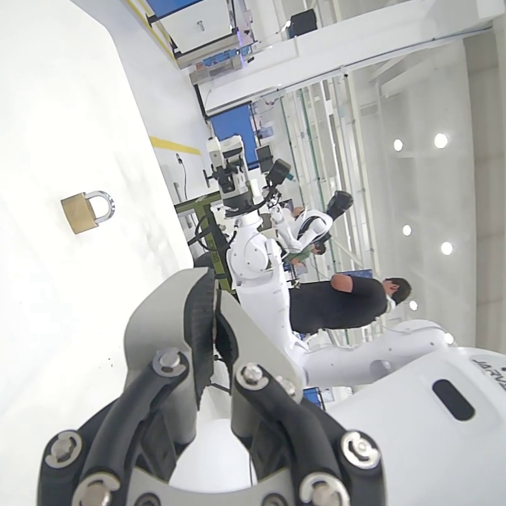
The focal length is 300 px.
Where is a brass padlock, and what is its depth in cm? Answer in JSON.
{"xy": [78, 208], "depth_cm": 37.0}
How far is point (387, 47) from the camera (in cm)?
341.5
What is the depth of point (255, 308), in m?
0.67
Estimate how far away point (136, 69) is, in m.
2.84
